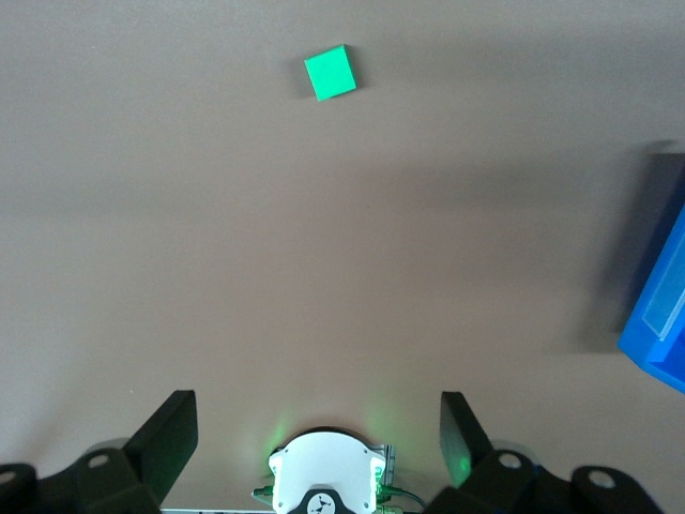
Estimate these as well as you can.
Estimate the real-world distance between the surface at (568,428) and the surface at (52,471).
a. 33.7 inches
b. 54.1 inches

a.

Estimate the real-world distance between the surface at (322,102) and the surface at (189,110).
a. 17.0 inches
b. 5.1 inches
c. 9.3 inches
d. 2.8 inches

b.

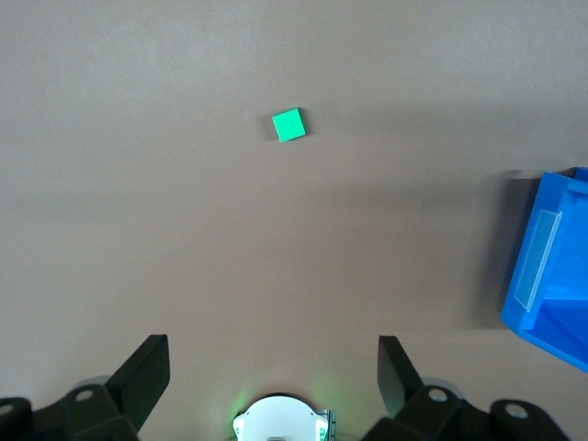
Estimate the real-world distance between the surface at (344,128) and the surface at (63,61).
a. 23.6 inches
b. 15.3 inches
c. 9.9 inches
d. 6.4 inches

b.

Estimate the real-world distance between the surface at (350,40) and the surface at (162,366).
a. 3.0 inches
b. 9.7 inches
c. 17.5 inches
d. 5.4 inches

c.

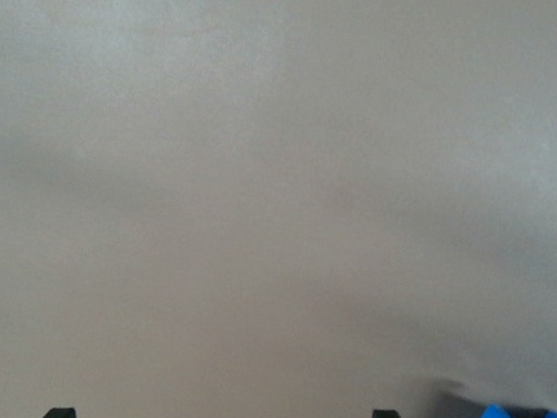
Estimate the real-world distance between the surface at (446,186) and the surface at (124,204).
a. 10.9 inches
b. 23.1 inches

a.

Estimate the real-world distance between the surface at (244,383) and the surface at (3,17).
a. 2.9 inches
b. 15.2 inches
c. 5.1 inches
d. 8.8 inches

b.

